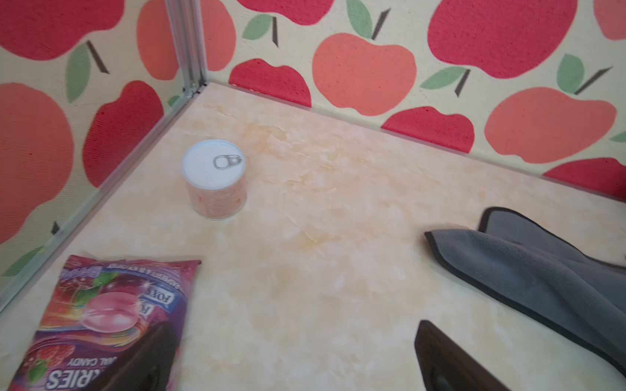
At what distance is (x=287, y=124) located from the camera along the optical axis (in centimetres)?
44.5

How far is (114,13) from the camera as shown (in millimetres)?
314

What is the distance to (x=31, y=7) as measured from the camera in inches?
8.89

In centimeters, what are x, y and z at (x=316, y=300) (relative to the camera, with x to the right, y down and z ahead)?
(0.2, 11.0, 28.3)

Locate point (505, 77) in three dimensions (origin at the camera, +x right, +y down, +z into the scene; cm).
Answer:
(31.1, -18.0, 42.3)

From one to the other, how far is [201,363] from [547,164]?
0.671 m

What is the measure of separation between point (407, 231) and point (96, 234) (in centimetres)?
39.8

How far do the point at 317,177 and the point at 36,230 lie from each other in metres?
0.367

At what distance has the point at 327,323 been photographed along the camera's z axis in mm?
272

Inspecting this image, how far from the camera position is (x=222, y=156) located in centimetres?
29.7

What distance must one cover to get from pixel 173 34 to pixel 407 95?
429 mm

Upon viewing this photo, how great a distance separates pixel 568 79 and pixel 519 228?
23.5 cm

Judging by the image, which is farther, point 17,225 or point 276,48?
point 276,48

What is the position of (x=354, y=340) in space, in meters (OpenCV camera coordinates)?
(0.043, 0.143, 0.268)

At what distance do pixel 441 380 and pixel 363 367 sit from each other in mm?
200

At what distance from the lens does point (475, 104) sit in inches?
18.04

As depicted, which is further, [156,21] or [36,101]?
[156,21]

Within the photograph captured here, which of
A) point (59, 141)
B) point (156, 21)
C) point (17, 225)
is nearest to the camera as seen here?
point (17, 225)

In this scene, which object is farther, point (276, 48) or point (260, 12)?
point (276, 48)

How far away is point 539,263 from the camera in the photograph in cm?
33.2

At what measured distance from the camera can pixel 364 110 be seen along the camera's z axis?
49.2 cm

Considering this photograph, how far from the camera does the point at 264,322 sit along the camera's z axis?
25.8 cm

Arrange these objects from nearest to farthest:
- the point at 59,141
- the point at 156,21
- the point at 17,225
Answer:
the point at 17,225, the point at 59,141, the point at 156,21
